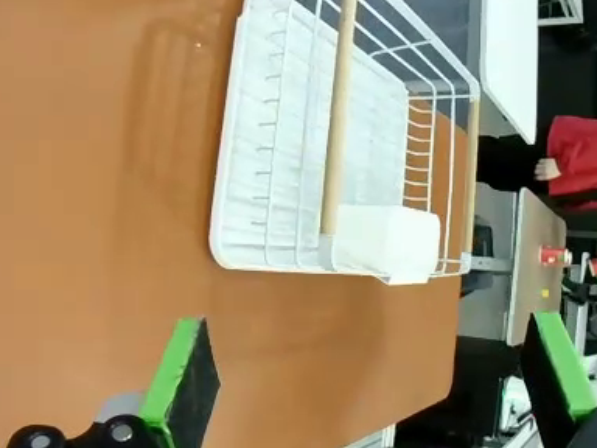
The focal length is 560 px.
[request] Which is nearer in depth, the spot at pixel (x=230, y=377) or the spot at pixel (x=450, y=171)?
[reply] I'd say the spot at pixel (x=230, y=377).
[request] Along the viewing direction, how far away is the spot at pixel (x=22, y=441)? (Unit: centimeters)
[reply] Somewhere near 9.9 centimetres.
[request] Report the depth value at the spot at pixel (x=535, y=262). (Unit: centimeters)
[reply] It's 215.1 centimetres away.
